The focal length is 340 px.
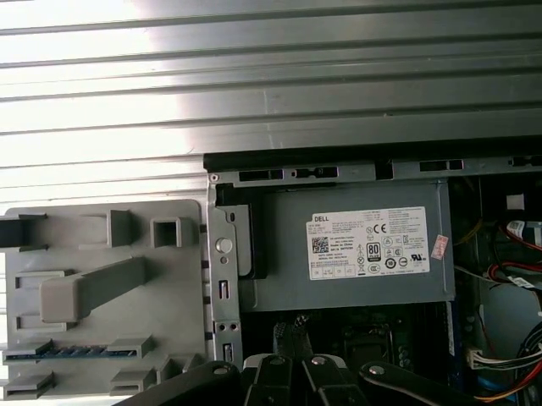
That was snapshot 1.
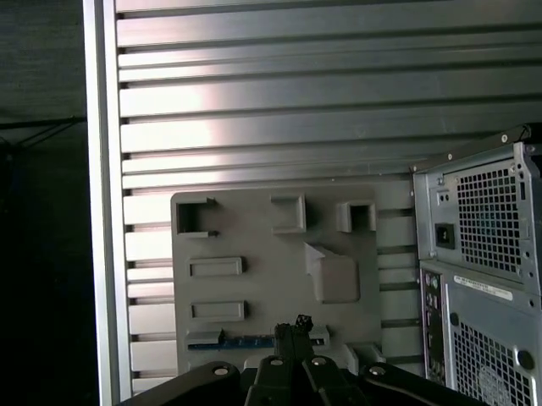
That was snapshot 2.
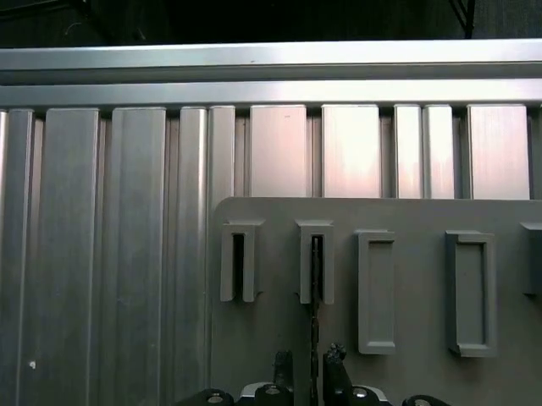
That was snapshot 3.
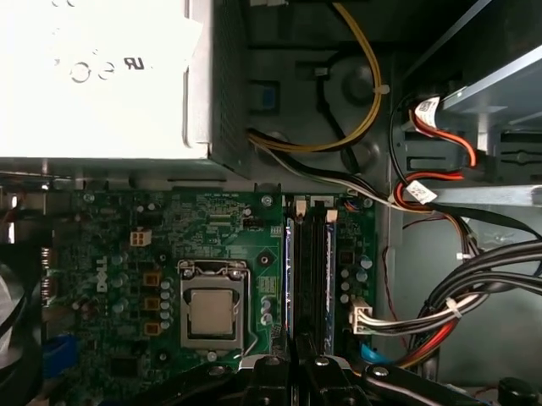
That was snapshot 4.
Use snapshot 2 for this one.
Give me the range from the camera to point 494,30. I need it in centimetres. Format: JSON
{"result_cm": 36.6}

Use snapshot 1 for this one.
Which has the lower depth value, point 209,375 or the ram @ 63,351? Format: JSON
{"result": "point 209,375"}

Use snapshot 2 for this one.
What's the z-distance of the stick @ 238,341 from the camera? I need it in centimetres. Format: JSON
{"result_cm": 34.4}

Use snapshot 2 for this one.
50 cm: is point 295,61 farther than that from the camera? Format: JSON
{"result": false}

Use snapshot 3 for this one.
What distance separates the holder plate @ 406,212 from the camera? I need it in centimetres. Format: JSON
{"result_cm": 17.3}

